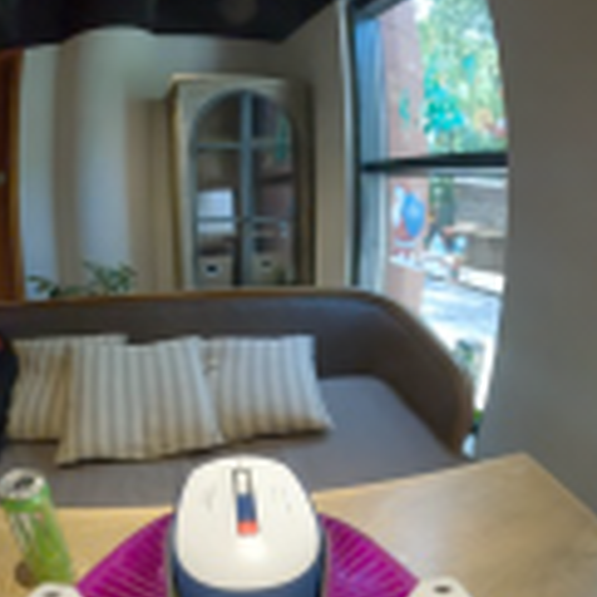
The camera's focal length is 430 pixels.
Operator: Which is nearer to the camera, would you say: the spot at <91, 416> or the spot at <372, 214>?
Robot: The spot at <91, 416>.
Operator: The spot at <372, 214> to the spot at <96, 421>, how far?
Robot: 5.9 ft.
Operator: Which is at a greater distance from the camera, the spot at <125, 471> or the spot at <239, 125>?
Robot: The spot at <239, 125>.
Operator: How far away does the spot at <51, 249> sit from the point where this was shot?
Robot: 8.4 ft.
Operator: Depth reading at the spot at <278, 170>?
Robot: 8.7 ft.
